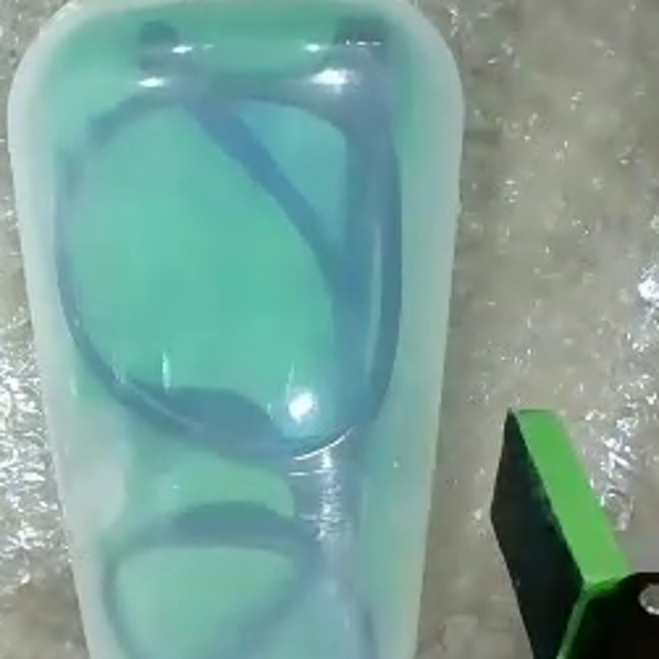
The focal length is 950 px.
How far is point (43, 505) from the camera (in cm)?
17.2
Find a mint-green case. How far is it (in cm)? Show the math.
Position in the image: (234, 413)
Edges: (38, 370), (442, 370)
Span in pixels = 442 - 38 = 404 px
Actual span ≈ 6.4 cm
Depth = focal length * actual span / span in pixels = 950 * 6.4 / 404 = 15.0 cm
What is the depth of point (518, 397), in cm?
17.0
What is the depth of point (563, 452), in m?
0.12
